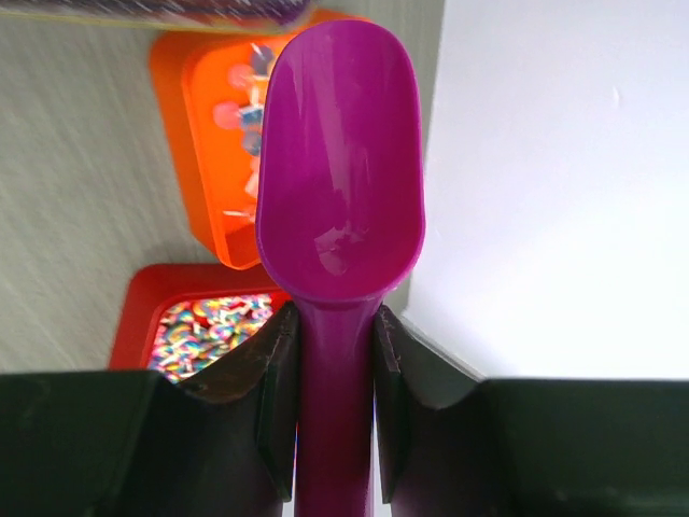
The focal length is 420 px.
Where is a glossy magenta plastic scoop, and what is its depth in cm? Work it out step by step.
Pixel: (340, 214)
Endpoints: (266, 268), (410, 268)
Size in the image = 410 - 266 = 144 px
Physical size ≈ 4.1 cm
Depth = focal length * physical size / size in the image = 420 * 4.1 / 144 = 12.0 cm
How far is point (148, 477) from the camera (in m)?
0.036
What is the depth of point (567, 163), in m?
0.474
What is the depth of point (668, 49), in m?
0.365
